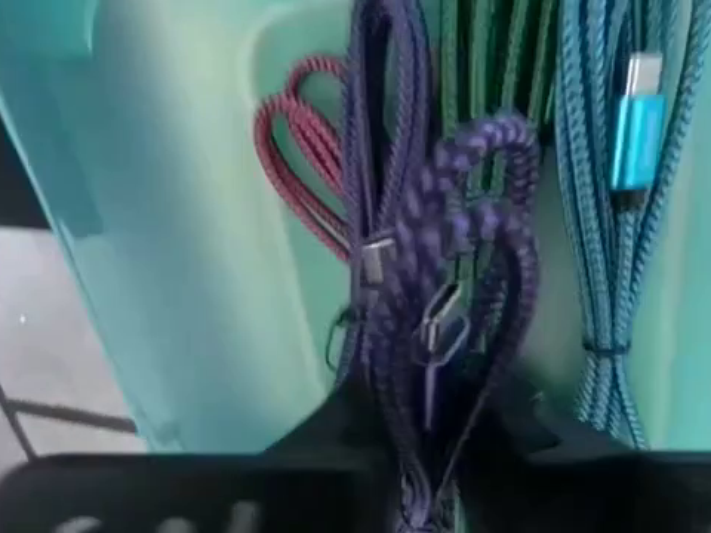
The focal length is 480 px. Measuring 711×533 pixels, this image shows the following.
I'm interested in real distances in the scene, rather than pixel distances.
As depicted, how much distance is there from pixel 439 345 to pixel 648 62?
67 millimetres

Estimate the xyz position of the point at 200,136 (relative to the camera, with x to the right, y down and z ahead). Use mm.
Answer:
(-47, -40, 149)

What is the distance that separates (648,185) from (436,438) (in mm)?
68

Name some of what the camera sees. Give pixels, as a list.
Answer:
- tray (177, 222)
- purple cable (387, 133)
- coil (431, 393)
- maroon cable (316, 138)
- green cable (480, 59)
- teal cable (618, 222)

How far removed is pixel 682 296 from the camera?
0.118m

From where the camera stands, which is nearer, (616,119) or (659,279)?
(616,119)

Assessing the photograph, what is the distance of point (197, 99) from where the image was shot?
14.5 centimetres

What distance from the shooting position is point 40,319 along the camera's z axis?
1.665 meters

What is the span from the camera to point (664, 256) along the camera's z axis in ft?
0.378

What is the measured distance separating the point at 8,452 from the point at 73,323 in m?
0.972

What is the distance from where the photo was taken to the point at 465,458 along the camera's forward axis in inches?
3.37

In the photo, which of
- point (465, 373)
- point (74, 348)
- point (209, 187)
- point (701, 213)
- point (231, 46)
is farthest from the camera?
point (74, 348)

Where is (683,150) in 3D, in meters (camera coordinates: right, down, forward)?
(0.075, -0.026, 0.105)

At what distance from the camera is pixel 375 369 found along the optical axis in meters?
0.084

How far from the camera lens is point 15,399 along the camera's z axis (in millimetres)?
1920

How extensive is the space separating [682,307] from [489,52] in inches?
3.27

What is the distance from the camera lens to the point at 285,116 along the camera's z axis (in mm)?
127

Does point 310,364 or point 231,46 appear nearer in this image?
point 231,46
